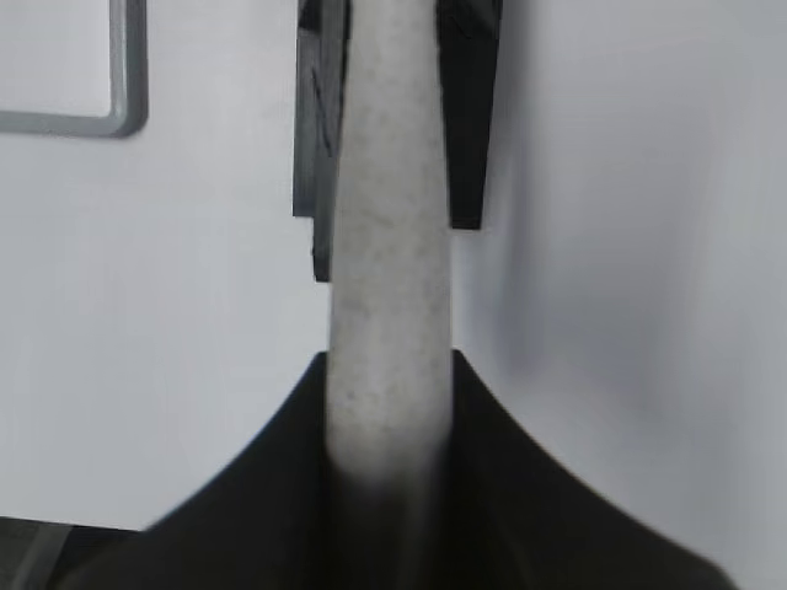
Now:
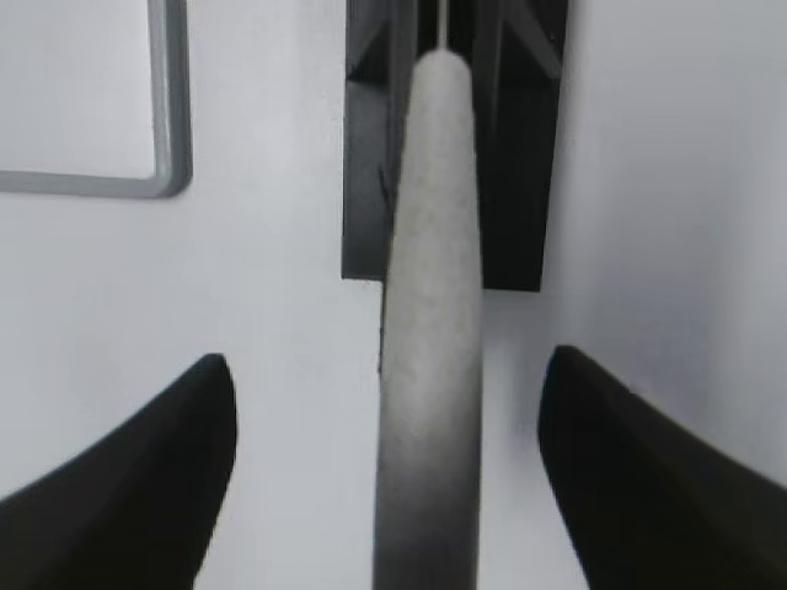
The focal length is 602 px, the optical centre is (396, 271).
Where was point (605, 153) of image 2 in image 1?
[539, 98]
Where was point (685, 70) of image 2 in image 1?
[611, 22]
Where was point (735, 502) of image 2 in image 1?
on the gripper
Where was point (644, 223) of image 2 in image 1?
[575, 165]
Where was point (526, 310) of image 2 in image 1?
[468, 248]
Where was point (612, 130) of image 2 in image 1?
[546, 77]
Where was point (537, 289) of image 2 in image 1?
[479, 227]
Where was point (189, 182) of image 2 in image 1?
[145, 123]
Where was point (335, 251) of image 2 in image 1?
[288, 191]
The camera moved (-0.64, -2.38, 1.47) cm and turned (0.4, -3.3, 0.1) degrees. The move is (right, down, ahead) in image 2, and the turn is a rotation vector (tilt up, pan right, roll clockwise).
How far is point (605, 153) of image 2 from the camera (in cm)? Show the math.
Match in image 1: (539, 98)
Lens distortion: small
Corrected for the turn = (539, 98) rotated by (-0.4, 3.3, -0.1) degrees = (576, 100)
Shift in y = 100 - 153 = -53 px
Pixels from centre = 100 - 271 = -171 px
Depth = (focal length × move down - pixels from centre × move ahead) / shift = (602 × (-2.38) - (-171) × 1.47) / (-53) = (-1432.76 - (-251.37)) / (-53) = -1181.39 / (-53) = 22.3 cm
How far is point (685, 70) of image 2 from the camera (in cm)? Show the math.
Match in image 1: (611, 22)
Lens distortion: small
Corrected for the turn = (611, 22) rotated by (-0.4, 3.3, -0.1) degrees = (650, 21)
Shift in y = 21 - 70 = -49 px
Pixels from centre = 21 - 271 = -250 px
Depth = (focal length × move down - pixels from centre × move ahead) / shift = (602 × (-2.38) - (-250) × 1.47) / (-49) = (-1432.76 - (-367.5)) / (-49) = -1065.26 / (-49) = 21.7 cm
